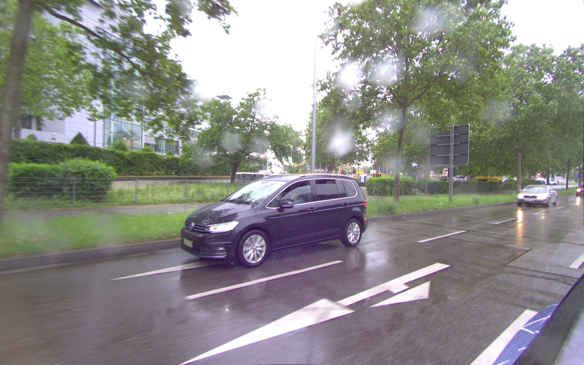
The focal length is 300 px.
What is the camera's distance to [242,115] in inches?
975

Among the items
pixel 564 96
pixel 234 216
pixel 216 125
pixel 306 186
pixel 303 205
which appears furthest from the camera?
pixel 564 96

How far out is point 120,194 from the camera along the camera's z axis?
17182 mm

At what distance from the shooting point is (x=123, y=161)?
22938mm

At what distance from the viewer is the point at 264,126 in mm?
25626

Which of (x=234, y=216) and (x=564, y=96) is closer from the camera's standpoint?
(x=234, y=216)

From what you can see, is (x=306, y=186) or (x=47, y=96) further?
(x=47, y=96)

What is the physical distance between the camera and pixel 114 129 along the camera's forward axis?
190 ft

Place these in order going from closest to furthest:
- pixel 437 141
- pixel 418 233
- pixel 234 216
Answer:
pixel 234 216 < pixel 418 233 < pixel 437 141

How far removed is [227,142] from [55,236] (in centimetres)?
1850

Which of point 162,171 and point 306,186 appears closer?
point 306,186

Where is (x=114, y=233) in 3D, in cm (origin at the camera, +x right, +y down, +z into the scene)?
(-384, 116, 669)

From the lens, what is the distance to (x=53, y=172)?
14017mm

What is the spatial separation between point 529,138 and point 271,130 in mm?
26957

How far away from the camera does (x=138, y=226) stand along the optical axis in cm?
772

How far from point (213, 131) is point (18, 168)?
45.6 feet

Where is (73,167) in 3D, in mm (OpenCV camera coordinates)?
(-10128, -512, 14274)

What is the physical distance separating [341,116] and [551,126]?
75.7 feet

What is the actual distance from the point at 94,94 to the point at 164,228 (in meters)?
3.84

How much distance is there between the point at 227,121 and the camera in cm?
2526

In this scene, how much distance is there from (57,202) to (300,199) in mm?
12538

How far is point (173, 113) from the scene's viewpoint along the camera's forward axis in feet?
29.7

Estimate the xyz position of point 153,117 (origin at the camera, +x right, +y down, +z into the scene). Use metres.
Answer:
(-4.96, -2.19, 11.13)
